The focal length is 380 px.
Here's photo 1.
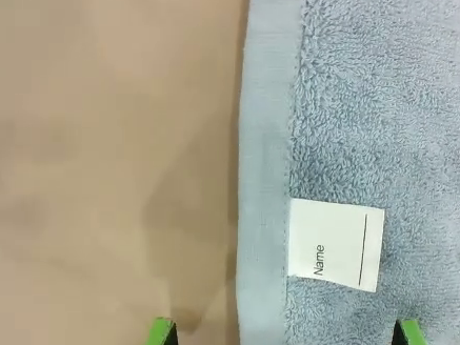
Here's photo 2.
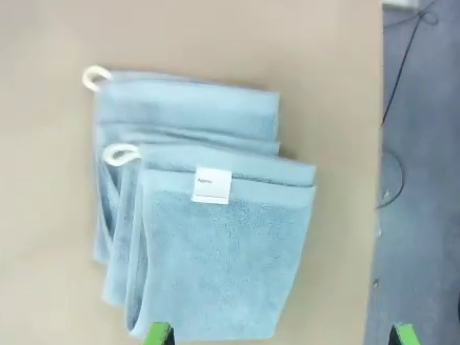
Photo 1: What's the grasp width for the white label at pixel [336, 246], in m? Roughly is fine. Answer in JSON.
{"answer_m": 0.03}

